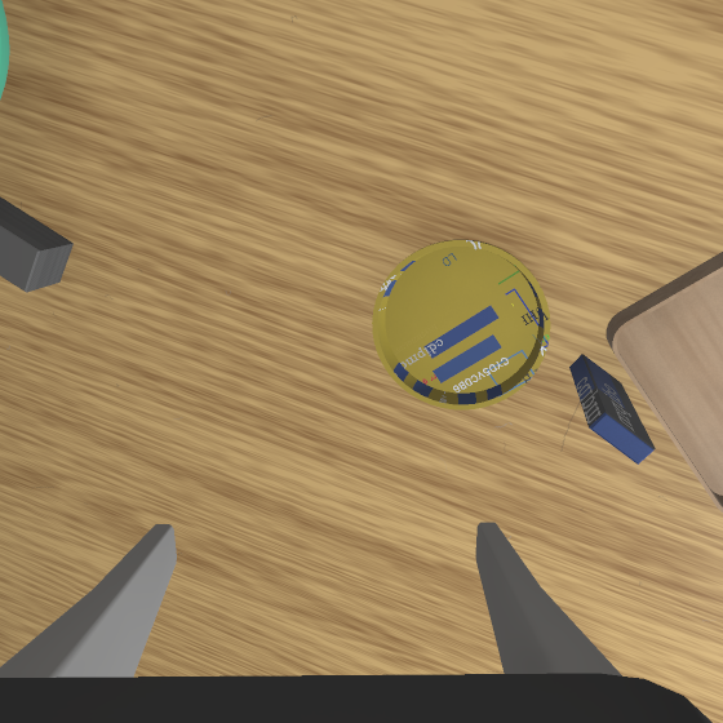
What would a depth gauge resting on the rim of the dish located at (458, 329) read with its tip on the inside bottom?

1.1 cm

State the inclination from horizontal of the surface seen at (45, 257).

89°

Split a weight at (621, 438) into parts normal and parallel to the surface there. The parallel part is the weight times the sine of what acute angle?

0°

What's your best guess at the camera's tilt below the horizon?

67°

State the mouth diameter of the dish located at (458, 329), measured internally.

7.5 cm

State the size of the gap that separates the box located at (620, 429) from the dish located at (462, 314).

1.5 cm

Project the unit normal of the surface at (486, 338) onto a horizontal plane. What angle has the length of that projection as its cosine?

90°

